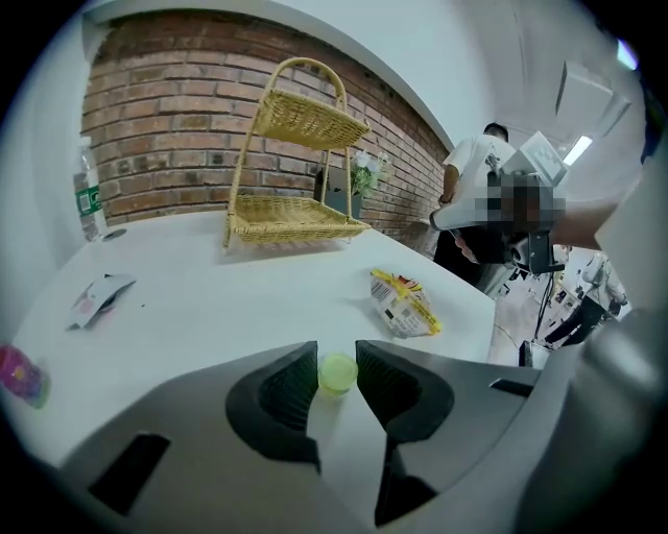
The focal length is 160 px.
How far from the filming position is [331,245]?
0.32 metres

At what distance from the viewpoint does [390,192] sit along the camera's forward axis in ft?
3.09

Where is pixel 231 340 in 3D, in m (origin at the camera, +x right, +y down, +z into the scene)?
(-0.087, 0.062, 0.111)

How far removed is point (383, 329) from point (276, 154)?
2.063 ft

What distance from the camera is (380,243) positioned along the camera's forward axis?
0.40 metres

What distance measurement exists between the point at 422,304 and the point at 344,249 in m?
0.20

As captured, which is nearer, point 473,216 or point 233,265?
point 473,216

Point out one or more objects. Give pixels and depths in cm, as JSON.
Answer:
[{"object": "white bench", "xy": [239, 314], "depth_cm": 13.5}]

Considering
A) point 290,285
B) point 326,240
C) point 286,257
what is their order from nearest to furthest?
point 290,285 < point 286,257 < point 326,240

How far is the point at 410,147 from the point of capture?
83.2 centimetres

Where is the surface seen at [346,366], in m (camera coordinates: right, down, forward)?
(0.008, 0.073, 0.104)

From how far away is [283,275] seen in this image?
201 millimetres

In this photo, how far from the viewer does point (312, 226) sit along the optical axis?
0.21m

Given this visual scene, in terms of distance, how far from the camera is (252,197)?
1.145 ft

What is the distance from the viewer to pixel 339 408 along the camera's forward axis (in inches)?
3.43

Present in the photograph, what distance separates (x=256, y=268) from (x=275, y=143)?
1.706 feet

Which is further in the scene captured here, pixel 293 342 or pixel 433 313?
pixel 433 313

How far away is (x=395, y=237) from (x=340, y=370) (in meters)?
1.29
